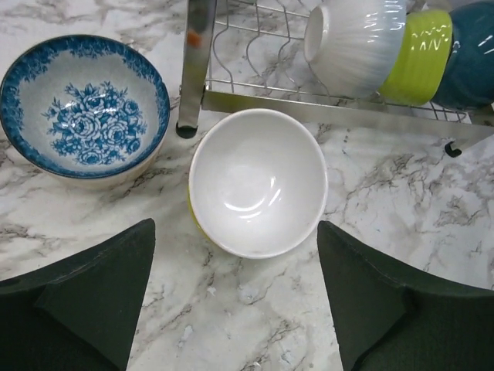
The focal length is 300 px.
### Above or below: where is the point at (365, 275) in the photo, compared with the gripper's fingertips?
Below.

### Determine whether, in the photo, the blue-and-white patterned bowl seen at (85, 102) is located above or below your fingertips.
Above.

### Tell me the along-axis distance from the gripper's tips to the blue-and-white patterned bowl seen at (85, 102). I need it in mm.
~153mm.

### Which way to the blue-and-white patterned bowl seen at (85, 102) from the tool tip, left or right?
Left.

